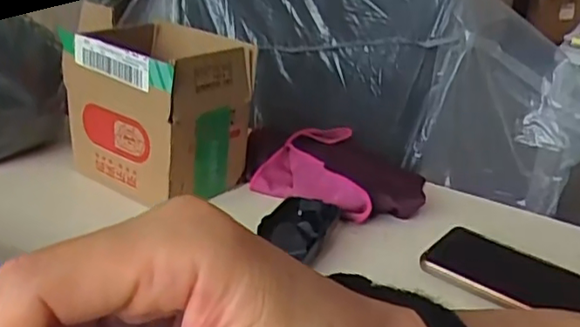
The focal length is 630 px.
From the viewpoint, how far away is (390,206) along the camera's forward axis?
59.4cm

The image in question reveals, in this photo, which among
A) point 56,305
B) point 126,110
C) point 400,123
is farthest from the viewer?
point 400,123

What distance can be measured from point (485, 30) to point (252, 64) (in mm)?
293

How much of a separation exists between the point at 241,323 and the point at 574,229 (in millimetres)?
527

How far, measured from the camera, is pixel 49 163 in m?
0.629

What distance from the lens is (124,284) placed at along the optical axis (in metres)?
0.149

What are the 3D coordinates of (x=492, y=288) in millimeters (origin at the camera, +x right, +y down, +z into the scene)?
(155, 96, 483)

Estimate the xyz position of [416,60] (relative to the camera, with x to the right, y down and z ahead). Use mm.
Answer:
(156, -127, 776)

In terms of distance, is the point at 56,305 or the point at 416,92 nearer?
the point at 56,305

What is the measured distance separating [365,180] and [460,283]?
15.4 cm

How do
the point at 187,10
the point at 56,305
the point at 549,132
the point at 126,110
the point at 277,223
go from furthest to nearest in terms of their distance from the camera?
the point at 187,10 > the point at 549,132 > the point at 126,110 > the point at 277,223 > the point at 56,305

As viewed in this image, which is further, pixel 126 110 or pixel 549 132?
pixel 549 132

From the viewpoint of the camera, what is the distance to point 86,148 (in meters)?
0.633

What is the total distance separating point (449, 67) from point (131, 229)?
0.662 m

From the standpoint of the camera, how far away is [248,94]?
0.628 m

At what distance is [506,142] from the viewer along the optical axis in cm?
84.7

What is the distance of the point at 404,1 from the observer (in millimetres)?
807

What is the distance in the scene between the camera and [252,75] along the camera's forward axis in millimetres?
638

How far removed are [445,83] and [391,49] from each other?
80 millimetres

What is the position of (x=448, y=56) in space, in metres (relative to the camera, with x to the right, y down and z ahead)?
(0.190, -0.128, 0.751)

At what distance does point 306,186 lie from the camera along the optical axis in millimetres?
627

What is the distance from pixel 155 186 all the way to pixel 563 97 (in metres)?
0.482

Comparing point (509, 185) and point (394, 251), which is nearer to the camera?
point (394, 251)
